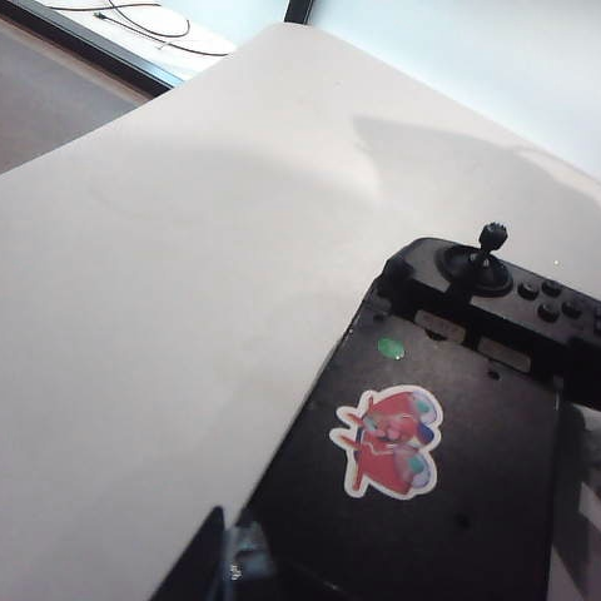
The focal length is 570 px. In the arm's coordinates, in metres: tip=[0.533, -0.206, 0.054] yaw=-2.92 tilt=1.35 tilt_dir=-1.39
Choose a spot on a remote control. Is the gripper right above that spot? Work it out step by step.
Remote control: at (423, 502)
Going straight down, the gripper lands: below the picture
Offset right in the picture ≈ 0.062 m
Offset up in the picture ≈ 0.039 m
Picture right, in the arm's axes = (cos(yaw), sin(yaw)) = (cos(-2.92), sin(-2.92)) = (-0.976, -0.220)
Picture up, in the arm's axes = (-sin(yaw), cos(yaw)) = (0.220, -0.976)
Move = offset right × picture right + offset up × picture up = 0.062 × (-0.976, -0.220) + 0.039 × (0.220, -0.976) = (-0.052, -0.052) m
Target = tip + move = (0.533, -0.206) + (-0.052, -0.052) = (0.481, -0.258) m
Length of the move = √((-0.052)² + (-0.052)²) = 0.074 m
Lined up (within 0.02 m)? 0.074 ≥ 0.02, so no
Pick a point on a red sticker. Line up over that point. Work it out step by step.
Red sticker: at (388, 441)
Going straight down, the gripper lands: below the picture
Offset right in the picture ≈ 0.053 m
Offset up in the picture ≈ 0.059 m
Picture right, in the arm's axes = (cos(yaw), sin(yaw)) = (cos(-2.92), sin(-2.92)) = (-0.976, -0.220)
Picture up, in the arm's axes = (-sin(yaw), cos(yaw)) = (0.220, -0.976)
Move = offset right × picture right + offset up × picture up = 0.053 × (-0.976, -0.220) + 0.059 × (0.220, -0.976) = (-0.039, -0.069) m
Target = tip + move = (0.533, -0.206) + (-0.039, -0.069) = (0.494, -0.275) m
Length of the move = √((-0.039)² + (-0.069)²) = 0.079 m
Already lined up (within 0.02 m)? 0.079 ≥ 0.02, so no
